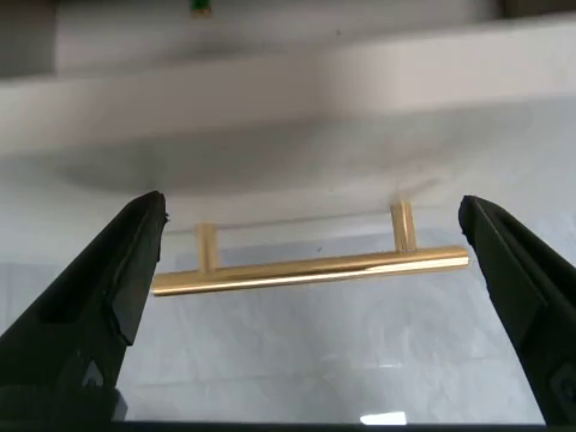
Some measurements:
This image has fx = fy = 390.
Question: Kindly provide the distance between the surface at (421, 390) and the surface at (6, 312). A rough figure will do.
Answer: ~70 centimeters

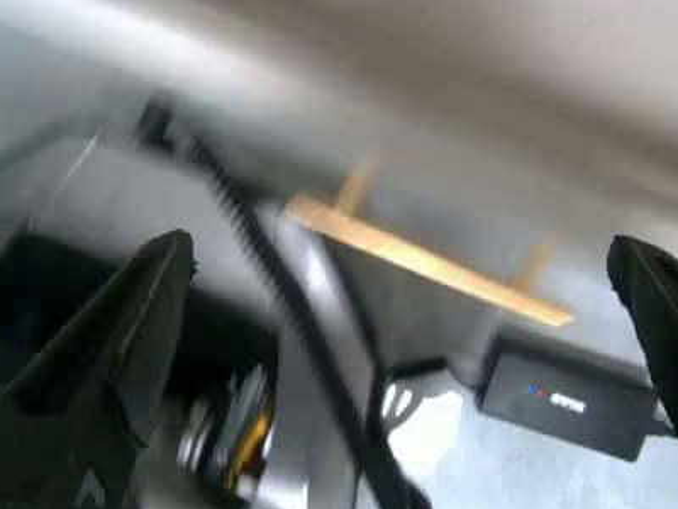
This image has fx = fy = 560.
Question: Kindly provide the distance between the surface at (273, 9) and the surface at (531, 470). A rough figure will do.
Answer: ~58 centimeters

